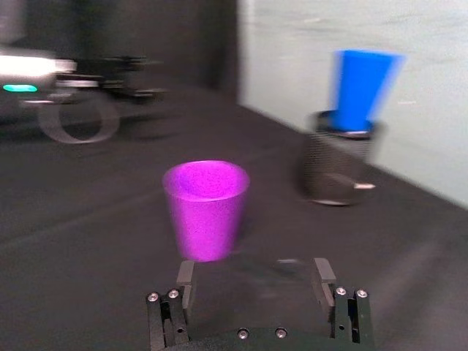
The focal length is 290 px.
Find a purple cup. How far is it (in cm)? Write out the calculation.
Position in the image: (205, 190)
Edge pixels: (201, 161), (225, 257)
Apparent size = √((225 - 201)² + (257 - 161)²) = 99 px
Actual size ≈ 9.7 cm
Distance from the camera = focal length × actual size / apparent size = 290 × 9.7 / 99 = 28.4 cm
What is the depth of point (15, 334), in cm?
21.2
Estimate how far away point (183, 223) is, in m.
0.254
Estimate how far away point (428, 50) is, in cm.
58.6
